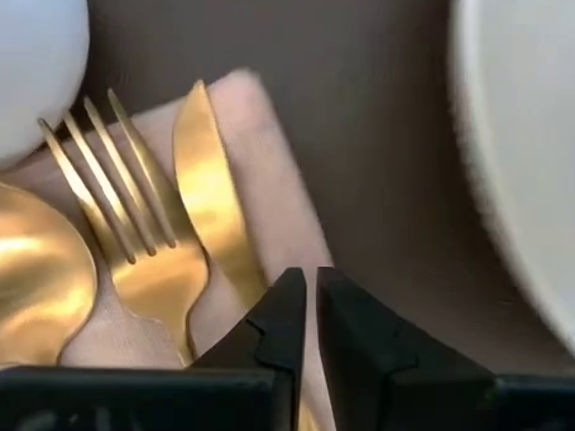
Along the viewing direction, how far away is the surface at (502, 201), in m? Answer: 0.113
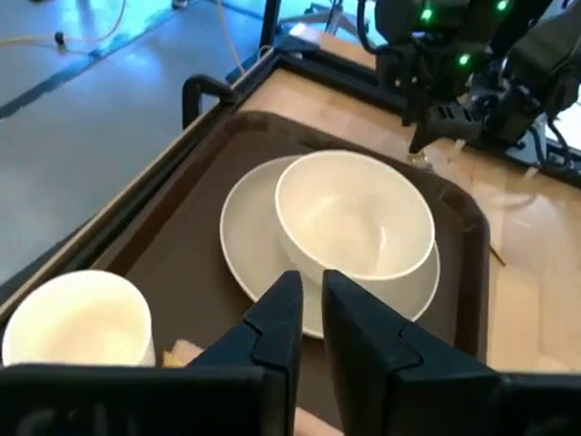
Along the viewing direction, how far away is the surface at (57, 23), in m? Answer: 2.082
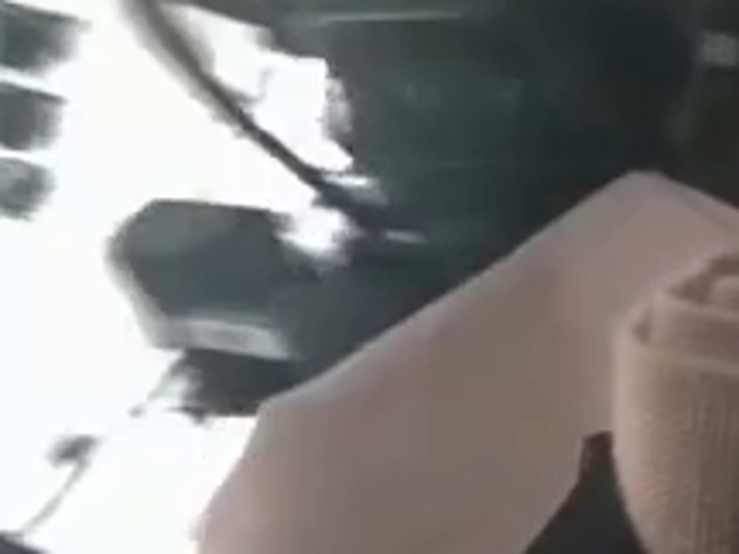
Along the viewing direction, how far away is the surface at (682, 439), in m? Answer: 0.077
